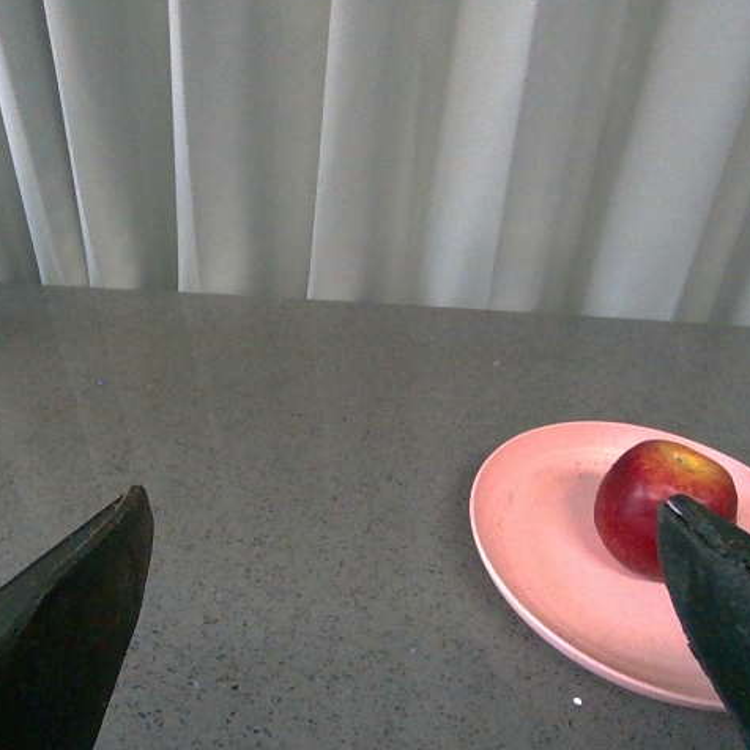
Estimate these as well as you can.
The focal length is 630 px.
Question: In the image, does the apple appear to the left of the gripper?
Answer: Nope

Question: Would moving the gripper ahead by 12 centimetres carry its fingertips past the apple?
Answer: Nope

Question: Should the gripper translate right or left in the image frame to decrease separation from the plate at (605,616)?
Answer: right

